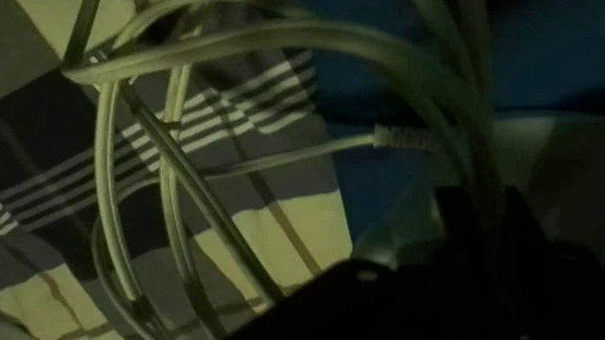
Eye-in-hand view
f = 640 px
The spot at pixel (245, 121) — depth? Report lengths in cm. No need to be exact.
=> In this image, the depth of the spot at pixel (245, 121) is roughly 44 centimetres.
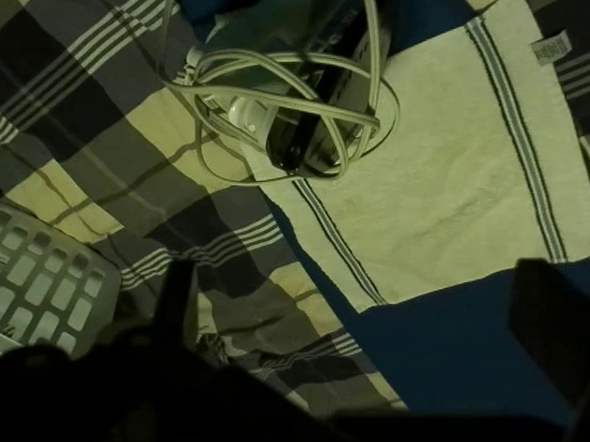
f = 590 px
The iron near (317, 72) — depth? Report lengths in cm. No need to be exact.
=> In this image, the depth of the iron near (317, 72) is roughly 35 centimetres.
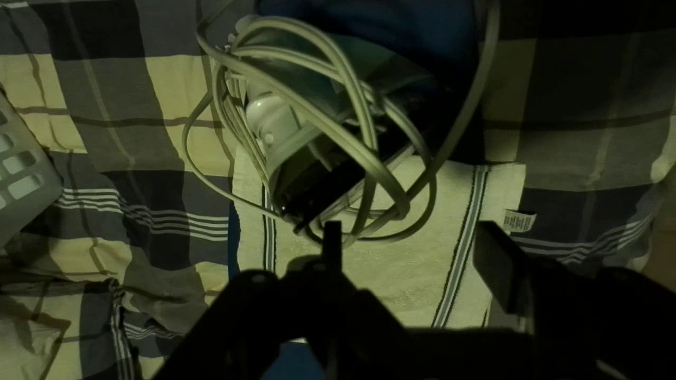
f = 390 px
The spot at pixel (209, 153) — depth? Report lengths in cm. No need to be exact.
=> In this image, the depth of the spot at pixel (209, 153) is roughly 48 centimetres.
